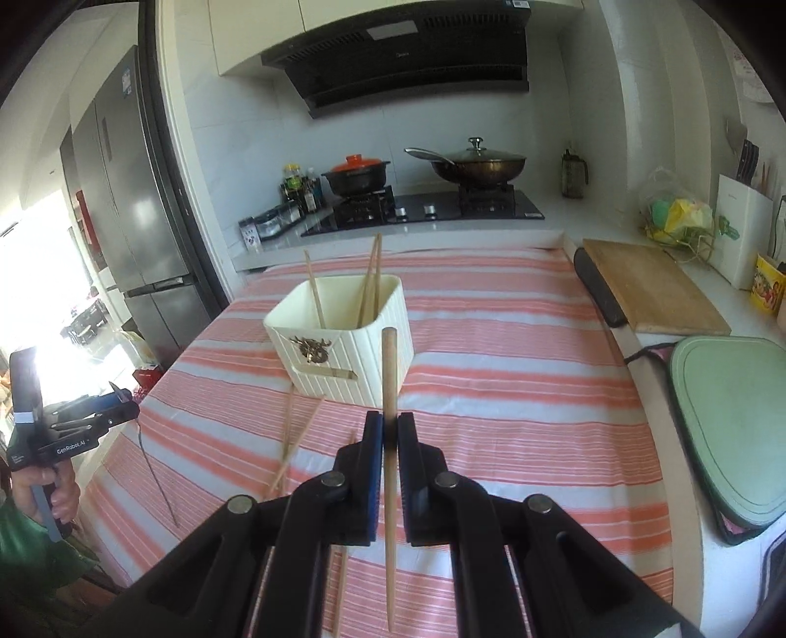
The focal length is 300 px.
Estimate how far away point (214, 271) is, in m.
0.880
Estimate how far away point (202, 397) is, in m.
0.455
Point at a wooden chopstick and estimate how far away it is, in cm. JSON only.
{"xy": [389, 363], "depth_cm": 12.9}
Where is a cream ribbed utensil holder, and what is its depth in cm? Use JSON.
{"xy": [344, 348], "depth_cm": 32.6}
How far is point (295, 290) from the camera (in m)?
0.421
